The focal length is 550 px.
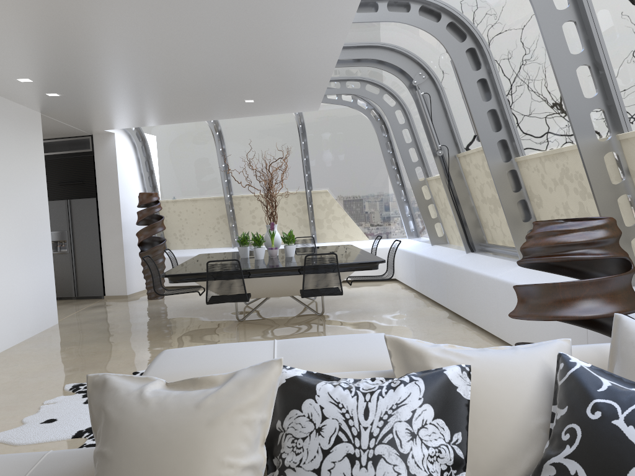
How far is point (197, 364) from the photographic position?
1928 millimetres

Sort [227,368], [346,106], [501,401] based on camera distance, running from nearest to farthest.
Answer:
[501,401] → [227,368] → [346,106]

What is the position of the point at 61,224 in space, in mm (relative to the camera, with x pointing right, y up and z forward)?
(-4585, 249, 9833)

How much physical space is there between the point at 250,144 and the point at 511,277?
6.34 m

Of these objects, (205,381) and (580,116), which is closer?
(205,381)

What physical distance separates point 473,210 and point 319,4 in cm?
342

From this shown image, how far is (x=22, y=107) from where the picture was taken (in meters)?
6.97

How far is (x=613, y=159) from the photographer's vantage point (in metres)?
3.68

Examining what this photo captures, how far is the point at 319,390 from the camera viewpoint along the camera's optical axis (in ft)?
4.88

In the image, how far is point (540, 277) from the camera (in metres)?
4.61

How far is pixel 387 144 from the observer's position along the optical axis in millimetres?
9749

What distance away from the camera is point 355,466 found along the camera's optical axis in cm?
132

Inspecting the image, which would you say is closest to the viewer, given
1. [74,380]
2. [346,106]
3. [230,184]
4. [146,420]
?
[146,420]

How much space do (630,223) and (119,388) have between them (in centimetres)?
352

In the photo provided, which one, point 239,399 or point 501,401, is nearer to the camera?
point 239,399

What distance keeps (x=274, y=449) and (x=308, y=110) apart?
7418mm

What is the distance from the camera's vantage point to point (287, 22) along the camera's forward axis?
4.49 meters

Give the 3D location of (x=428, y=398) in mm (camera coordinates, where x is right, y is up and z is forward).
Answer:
(290, -417, 1432)

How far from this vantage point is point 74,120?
8.19 metres

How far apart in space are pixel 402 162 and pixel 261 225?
295 cm

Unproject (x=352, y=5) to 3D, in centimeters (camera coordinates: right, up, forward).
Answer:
(27, 177, 420)

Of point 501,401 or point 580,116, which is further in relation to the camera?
point 580,116

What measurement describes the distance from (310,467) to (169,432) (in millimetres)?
360
